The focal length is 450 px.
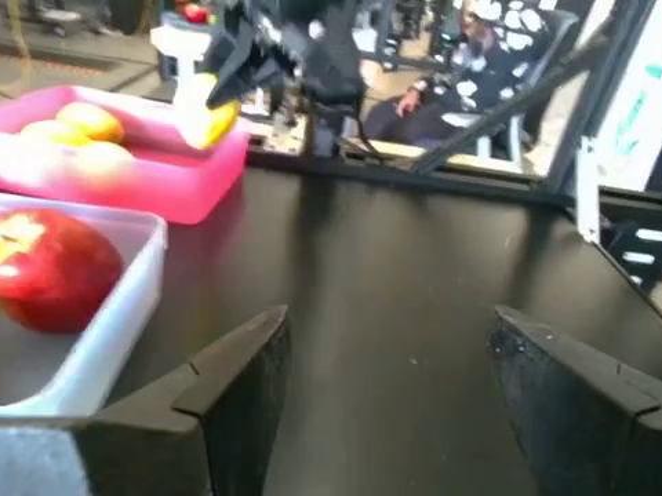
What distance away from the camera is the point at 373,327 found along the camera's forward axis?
1.236ft

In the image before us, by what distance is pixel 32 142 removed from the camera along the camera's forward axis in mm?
449

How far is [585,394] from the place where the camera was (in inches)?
2.61

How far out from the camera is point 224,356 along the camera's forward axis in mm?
75

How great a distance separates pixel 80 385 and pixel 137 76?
4.468 metres

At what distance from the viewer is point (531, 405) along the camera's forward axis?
0.083 meters

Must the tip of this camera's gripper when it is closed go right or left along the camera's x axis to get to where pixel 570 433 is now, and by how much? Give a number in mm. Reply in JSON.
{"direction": "right", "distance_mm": 23}

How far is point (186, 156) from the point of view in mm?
623

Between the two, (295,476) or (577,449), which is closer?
(577,449)

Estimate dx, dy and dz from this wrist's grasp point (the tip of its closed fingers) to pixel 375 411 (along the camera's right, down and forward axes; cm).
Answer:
(1.5, 9.2, 19.5)

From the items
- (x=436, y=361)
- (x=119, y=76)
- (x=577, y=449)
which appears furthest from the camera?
(x=119, y=76)

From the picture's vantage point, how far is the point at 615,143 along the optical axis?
271.6cm

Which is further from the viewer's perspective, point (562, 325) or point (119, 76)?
point (119, 76)

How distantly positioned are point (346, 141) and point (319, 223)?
0.187m

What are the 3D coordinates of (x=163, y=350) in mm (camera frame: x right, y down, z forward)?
(-120, 74, 327)

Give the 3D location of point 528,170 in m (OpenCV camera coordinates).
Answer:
(0.327, -0.128, 0.719)

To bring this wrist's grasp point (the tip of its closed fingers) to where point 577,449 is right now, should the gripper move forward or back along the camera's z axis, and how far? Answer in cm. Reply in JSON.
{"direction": "back", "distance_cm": 4.0}

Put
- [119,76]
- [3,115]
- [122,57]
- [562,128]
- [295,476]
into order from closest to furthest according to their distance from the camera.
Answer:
[295,476] < [3,115] < [562,128] < [119,76] < [122,57]

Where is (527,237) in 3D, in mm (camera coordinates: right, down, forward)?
(251, -13, 555)

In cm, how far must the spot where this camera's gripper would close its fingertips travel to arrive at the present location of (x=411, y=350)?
26.2

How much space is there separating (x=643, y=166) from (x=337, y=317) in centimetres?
287.8

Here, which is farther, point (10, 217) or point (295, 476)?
point (10, 217)

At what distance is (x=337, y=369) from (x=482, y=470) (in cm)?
11.8

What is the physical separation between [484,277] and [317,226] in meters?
0.191

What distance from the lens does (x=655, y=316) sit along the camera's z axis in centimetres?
44.3

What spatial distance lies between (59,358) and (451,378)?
278 mm

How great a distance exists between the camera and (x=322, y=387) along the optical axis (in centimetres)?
31.5
